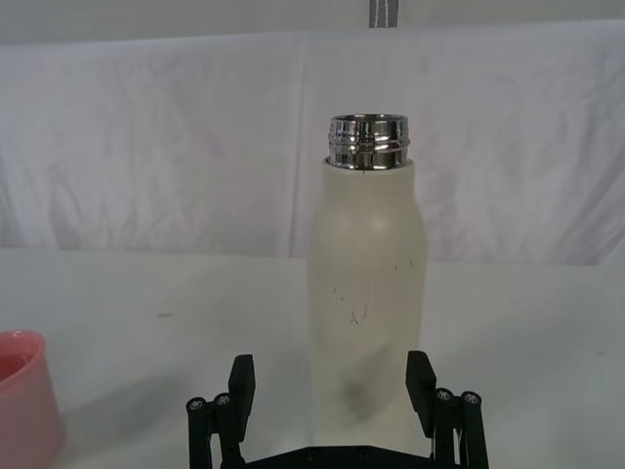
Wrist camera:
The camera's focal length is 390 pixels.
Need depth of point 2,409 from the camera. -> About 22.5 cm
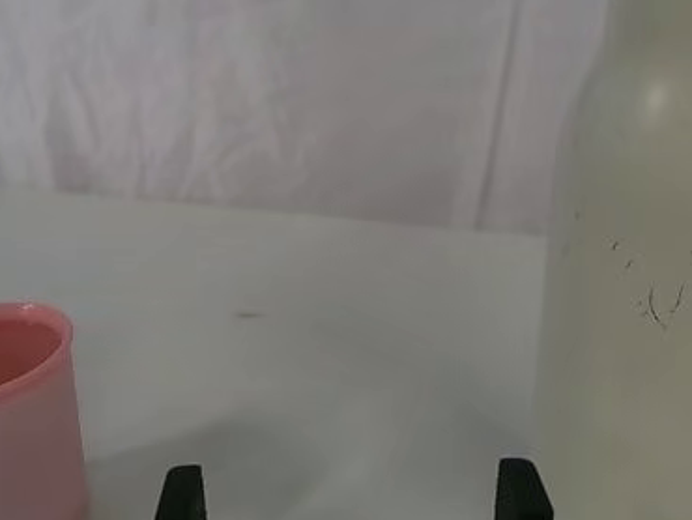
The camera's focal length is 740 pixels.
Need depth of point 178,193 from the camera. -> About 71.4 cm
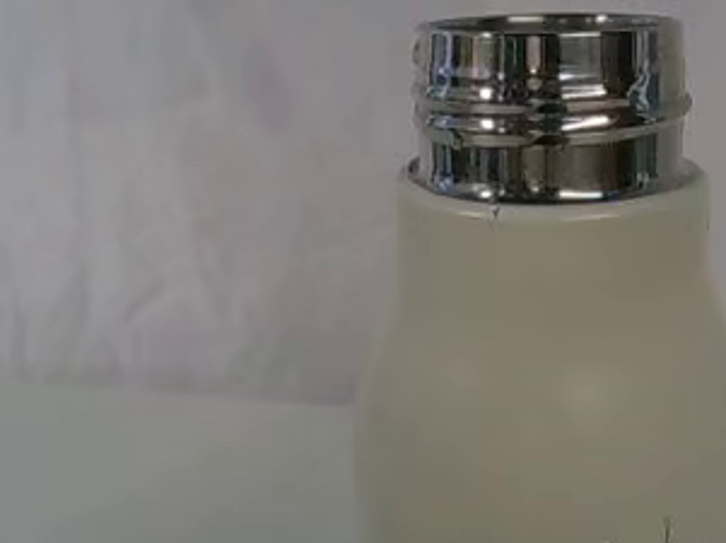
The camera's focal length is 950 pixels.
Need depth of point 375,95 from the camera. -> About 54.3 cm
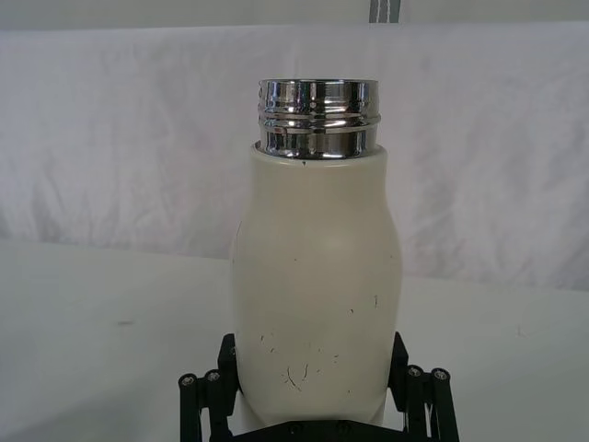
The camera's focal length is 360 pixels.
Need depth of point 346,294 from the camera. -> About 11.5 cm
